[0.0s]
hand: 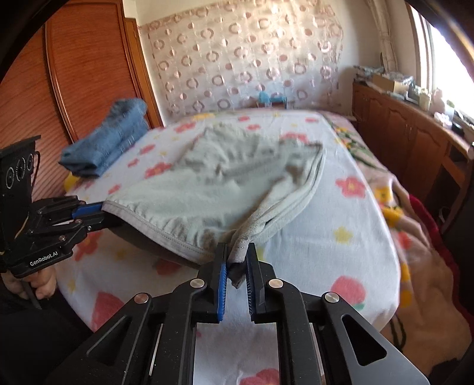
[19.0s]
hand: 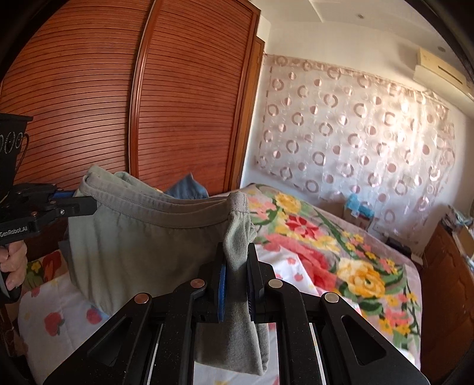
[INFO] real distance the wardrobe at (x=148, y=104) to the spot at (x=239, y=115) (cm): 61
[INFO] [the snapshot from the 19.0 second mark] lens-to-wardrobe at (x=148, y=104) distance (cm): 64
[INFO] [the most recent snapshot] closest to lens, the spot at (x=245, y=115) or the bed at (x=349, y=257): bed at (x=349, y=257)
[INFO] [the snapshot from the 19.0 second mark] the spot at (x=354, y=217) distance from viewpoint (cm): 142
